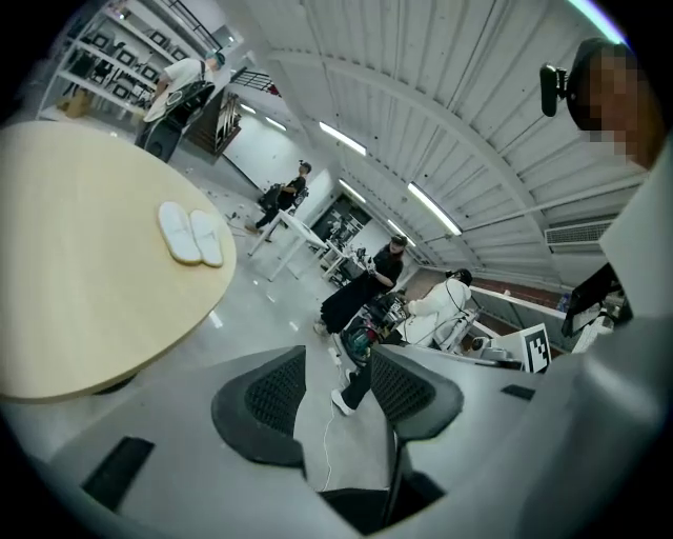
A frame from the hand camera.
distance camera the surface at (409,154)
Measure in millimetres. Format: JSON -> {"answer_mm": 2332}
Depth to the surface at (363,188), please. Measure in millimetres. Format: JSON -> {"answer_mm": 4961}
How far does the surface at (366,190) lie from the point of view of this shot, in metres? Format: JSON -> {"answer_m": 4.95}
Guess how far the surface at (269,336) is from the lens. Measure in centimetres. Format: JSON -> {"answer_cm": 133}
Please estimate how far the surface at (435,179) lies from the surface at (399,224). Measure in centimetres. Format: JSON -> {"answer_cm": 264}
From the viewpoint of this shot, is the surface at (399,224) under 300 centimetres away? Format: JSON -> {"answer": false}
